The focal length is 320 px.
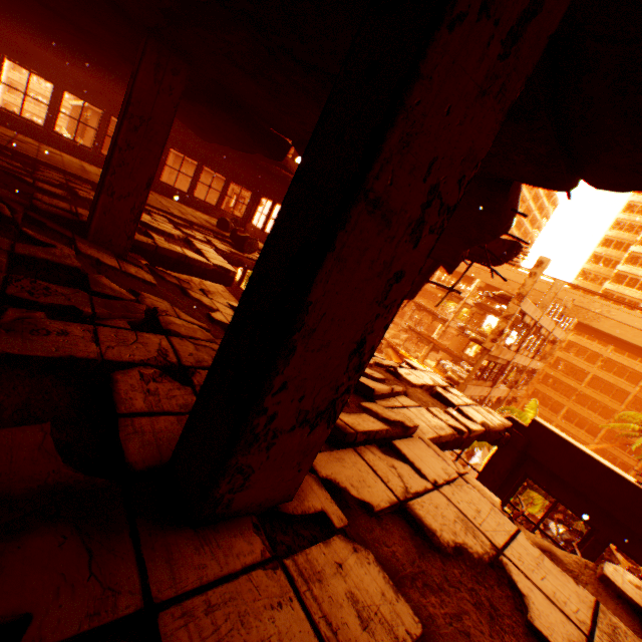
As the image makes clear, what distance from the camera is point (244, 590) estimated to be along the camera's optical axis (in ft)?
4.23

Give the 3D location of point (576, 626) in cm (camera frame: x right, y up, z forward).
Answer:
(156, -186, 196)

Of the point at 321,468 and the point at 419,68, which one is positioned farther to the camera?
the point at 321,468

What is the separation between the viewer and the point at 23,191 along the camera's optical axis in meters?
5.17

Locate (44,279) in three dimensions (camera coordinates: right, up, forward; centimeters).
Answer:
(-259, 39, 301)

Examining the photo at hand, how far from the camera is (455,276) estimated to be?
177 ft

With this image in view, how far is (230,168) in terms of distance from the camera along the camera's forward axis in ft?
48.8

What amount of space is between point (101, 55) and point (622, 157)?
29.5 feet

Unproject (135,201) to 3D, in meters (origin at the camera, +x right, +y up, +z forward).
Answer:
(-2.87, 1.86, 4.97)

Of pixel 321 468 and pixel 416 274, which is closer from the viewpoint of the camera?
pixel 416 274

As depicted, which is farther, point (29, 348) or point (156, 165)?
point (156, 165)

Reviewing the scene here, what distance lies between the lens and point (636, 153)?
208cm

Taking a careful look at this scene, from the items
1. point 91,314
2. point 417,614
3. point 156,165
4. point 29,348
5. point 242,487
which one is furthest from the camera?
point 156,165

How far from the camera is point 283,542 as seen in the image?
5.36 ft

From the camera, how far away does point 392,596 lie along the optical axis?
5.16 feet

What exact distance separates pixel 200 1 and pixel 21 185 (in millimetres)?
4798

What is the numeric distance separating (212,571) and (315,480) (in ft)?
2.85

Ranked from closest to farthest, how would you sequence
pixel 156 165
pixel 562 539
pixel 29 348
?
1. pixel 29 348
2. pixel 156 165
3. pixel 562 539

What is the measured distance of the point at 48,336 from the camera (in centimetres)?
220

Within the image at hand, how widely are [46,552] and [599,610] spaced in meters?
3.27

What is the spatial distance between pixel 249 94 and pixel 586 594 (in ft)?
21.5

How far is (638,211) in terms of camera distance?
53719mm

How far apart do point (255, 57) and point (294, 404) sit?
12.7 feet
